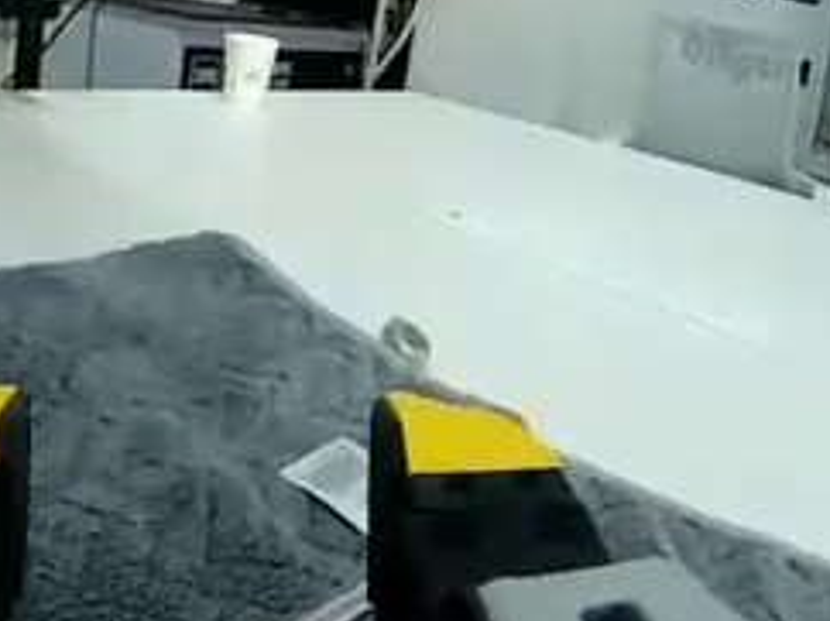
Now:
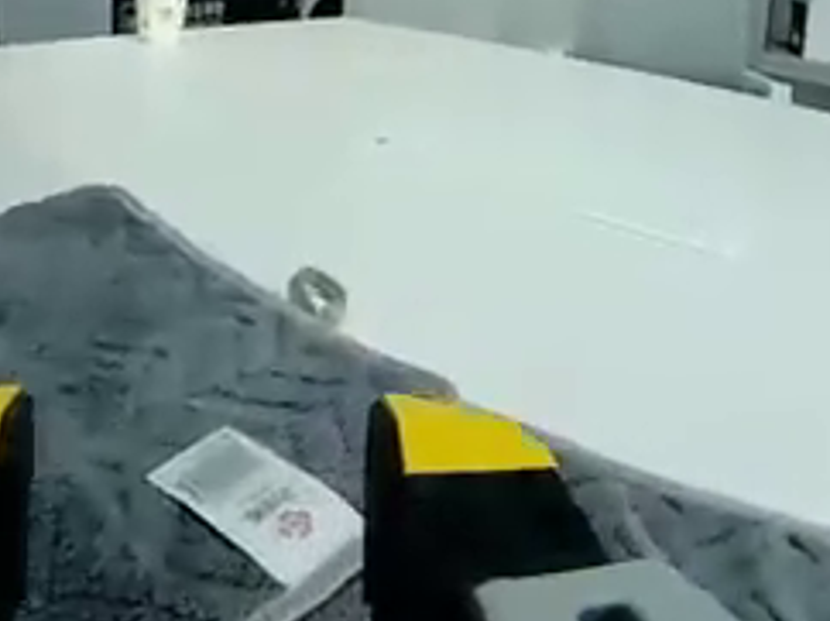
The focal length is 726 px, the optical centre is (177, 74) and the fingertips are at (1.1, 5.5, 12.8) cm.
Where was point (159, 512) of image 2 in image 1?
[292, 499]
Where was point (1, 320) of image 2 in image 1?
[143, 340]
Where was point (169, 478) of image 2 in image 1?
[299, 474]
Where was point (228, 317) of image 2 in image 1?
[334, 353]
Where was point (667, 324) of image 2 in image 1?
[698, 389]
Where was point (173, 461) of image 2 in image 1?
[300, 462]
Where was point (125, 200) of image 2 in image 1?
[239, 247]
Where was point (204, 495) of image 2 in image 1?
[328, 489]
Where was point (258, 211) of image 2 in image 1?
[348, 266]
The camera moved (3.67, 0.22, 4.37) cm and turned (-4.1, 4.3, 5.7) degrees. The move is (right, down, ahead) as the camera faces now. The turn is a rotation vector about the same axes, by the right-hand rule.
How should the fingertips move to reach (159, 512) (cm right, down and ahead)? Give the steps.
Match in image 1: (292, 499)
Lens distortion: too large to triangulate
Depth: about 15.8 cm
Right of the camera: about -0.5 cm
Down from the camera: about 11.0 cm
From the fingertips = (right, down, depth) - fingertips = (-0.5, 11.0, 15.8) - (1.1, 5.5, 12.8) = (-1.6, 5.5, 3.0) cm
Between the fingers? no
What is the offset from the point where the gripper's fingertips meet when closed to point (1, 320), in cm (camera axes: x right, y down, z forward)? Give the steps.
Match in image 1: (143, 340)
Lens distortion: too large to triangulate
Depth: about 24.6 cm
Right of the camera: about -6.4 cm
Down from the camera: about 8.9 cm
From the fingertips = (right, down, depth) - fingertips = (-6.4, 8.9, 24.6) - (1.1, 5.5, 12.8) = (-7.5, 3.4, 11.8) cm
Between the fingers? no
